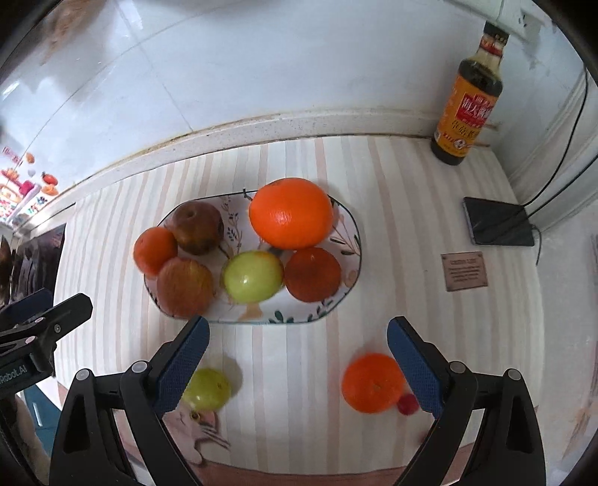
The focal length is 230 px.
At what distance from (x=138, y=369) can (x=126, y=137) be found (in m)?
0.401

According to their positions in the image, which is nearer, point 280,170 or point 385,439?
point 385,439

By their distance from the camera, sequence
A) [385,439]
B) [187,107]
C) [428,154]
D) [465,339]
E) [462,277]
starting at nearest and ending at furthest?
[385,439] → [465,339] → [462,277] → [187,107] → [428,154]

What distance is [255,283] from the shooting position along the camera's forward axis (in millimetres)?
209

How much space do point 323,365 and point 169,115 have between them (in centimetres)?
39.9

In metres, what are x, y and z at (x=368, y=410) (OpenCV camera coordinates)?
(0.067, 0.147, 0.174)

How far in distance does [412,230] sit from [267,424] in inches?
11.49

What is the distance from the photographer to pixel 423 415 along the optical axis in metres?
0.192

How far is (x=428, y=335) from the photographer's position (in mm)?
223

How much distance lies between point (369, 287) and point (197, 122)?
0.338 meters

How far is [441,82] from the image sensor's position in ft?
0.683

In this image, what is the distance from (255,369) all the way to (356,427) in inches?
5.33

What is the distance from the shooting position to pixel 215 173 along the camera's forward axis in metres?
0.327

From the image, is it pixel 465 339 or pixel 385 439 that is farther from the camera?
pixel 465 339

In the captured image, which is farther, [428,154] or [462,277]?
[428,154]

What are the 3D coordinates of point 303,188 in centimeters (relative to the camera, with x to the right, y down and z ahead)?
(0.5, -6.1, 21.1)

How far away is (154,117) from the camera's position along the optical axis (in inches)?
10.12

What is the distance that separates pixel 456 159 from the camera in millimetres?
270

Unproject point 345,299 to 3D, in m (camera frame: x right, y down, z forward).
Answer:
(0.053, 0.050, 0.249)

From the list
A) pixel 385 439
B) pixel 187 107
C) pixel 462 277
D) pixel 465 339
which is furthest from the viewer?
pixel 187 107

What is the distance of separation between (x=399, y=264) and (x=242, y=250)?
187 millimetres

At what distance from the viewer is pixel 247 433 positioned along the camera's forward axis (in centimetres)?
20.9

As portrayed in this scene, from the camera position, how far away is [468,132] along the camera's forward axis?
0.216 meters

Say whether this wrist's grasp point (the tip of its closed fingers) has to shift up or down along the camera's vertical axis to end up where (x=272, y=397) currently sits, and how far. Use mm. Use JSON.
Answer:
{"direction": "down", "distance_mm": 124}

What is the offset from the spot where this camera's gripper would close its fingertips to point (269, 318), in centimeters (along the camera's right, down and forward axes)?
(-3.0, 2.9, 9.9)

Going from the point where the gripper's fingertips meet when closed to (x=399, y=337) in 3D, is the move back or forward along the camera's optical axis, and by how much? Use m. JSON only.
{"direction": "back", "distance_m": 0.035}

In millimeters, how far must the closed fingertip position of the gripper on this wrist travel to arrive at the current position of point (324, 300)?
107
